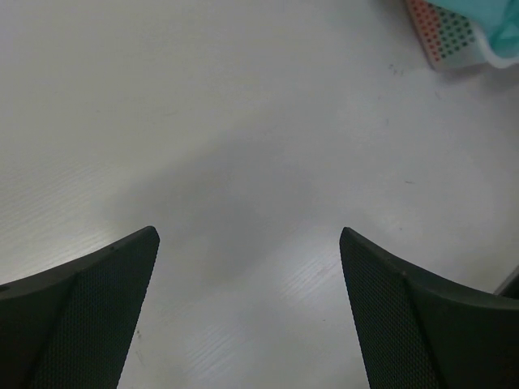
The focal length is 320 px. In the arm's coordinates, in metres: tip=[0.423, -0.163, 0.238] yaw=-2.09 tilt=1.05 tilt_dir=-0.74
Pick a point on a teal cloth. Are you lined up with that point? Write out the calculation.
Teal cloth: pixel (496, 16)
Spot straight below the gripper: (186, 235)
Gap right in the picture ~ 0.349 m
Gap up in the picture ~ 0.270 m
Picture right, in the arm's axes = (cos(yaw), sin(yaw)) = (cos(-2.09), sin(-2.09)) = (-0.496, -0.868)
Picture up, in the arm's axes = (-sin(yaw), cos(yaw)) = (0.868, -0.496)
Move = gap right * picture right + gap up * picture up = 0.349 * (-0.496, -0.868) + 0.270 * (0.868, -0.496) = (0.061, -0.437) m
New position = tip + move = (0.423, -0.163) + (0.061, -0.437) = (0.484, -0.600) m
Length of the move = sqrt(0.061**2 + (-0.437)**2) = 0.441 m
Lined up (within 0.02 m)? 0.441 >= 0.02, so no
